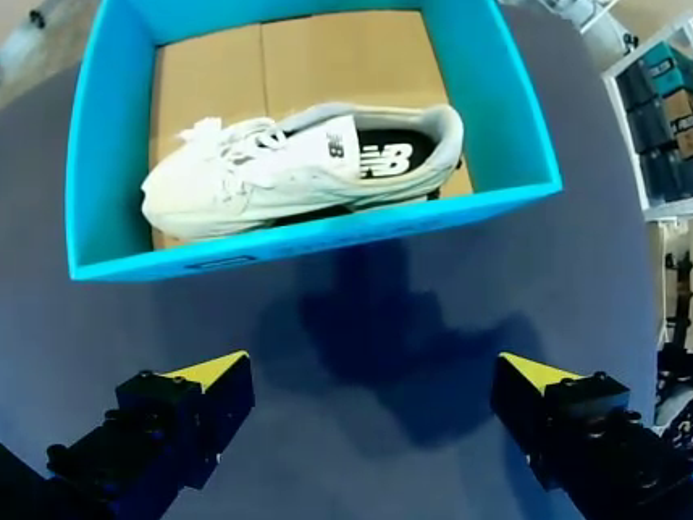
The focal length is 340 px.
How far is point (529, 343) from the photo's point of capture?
13.92 inches

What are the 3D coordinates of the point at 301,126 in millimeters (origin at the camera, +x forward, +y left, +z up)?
(245, 36, 101)

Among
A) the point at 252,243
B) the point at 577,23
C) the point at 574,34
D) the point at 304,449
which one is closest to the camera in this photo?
the point at 252,243

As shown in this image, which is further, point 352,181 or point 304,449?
point 304,449

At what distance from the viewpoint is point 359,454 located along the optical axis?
1.094 feet

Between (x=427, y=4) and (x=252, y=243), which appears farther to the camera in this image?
(x=427, y=4)

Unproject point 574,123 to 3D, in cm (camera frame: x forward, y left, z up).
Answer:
(37.5, -32.1, 19.0)

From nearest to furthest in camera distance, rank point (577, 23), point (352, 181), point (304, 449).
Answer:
point (352, 181) < point (304, 449) < point (577, 23)

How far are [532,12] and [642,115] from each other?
1.250m

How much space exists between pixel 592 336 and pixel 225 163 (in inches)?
18.58

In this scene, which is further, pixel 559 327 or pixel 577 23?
pixel 577 23

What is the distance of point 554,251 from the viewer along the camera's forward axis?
0.361 meters

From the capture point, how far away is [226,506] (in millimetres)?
318

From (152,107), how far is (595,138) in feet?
1.964

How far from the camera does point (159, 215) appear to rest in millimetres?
268

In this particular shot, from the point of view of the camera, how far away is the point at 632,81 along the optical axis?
1011 millimetres

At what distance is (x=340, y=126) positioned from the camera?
0.783ft

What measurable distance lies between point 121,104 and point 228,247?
227mm

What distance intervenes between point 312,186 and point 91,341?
1.086 feet

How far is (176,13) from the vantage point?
27.8 centimetres

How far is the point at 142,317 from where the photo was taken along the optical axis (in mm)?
323

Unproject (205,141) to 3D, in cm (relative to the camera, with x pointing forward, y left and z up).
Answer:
(24.7, 11.5, 9.3)

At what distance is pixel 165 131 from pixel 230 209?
16.6 cm
